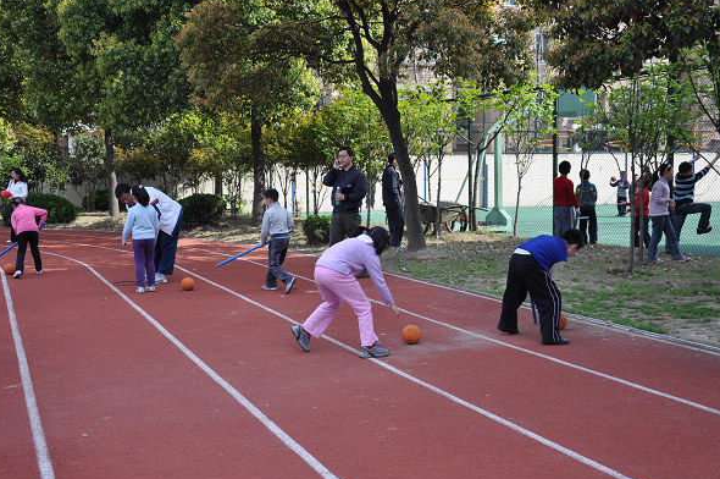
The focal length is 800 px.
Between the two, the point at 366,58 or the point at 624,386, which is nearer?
the point at 624,386

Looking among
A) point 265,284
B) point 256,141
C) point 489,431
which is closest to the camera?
point 489,431

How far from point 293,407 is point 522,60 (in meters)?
11.2

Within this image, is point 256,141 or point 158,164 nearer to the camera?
point 256,141

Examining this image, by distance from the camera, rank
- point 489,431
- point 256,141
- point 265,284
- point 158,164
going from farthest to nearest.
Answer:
point 158,164, point 256,141, point 265,284, point 489,431

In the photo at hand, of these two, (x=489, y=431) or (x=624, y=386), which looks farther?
(x=624, y=386)

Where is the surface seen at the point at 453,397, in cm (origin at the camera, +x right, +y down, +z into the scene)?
(76, 129, 648)

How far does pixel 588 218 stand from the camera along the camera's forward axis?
53.7ft

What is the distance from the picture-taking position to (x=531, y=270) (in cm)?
838

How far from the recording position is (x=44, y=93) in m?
24.8

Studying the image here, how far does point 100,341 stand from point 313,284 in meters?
4.53

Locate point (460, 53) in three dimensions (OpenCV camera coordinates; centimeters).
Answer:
(169, -313, 1340)

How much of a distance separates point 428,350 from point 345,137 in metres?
12.9

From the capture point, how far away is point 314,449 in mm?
5328

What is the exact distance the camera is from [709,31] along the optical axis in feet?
33.2

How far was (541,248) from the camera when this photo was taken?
8.50m

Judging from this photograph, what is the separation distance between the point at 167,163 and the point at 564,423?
28052 mm

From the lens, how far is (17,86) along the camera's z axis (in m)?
29.0

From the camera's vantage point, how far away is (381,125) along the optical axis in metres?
19.7

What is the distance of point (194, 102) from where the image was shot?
16.3m

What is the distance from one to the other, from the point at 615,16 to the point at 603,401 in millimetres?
6417

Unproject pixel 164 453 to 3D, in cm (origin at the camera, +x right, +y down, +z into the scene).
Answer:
(-129, 142, 524)

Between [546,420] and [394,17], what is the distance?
34.6 ft
